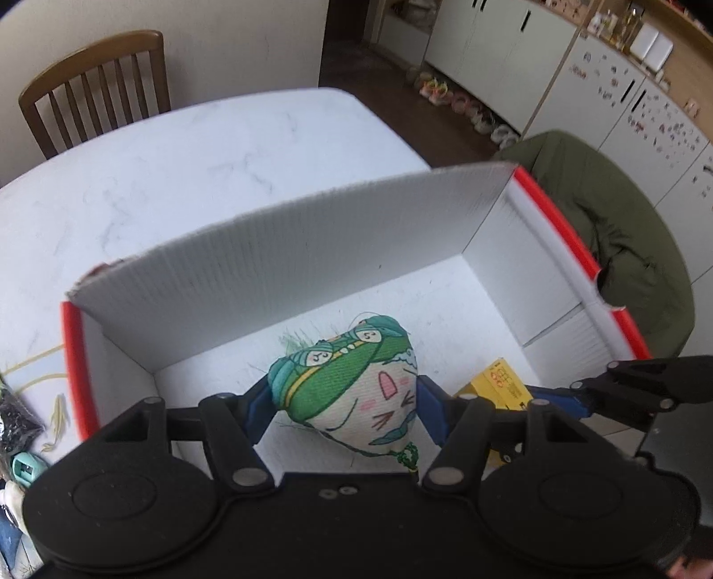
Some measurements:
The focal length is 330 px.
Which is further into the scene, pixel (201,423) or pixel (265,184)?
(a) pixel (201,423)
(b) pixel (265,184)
(b) pixel (265,184)
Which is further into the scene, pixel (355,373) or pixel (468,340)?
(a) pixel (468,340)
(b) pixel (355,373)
(a) pixel (468,340)
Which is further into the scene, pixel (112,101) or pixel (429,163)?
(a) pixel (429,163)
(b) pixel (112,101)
(a) pixel (429,163)
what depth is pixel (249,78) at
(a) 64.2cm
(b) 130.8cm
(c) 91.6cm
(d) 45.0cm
(c) 91.6cm
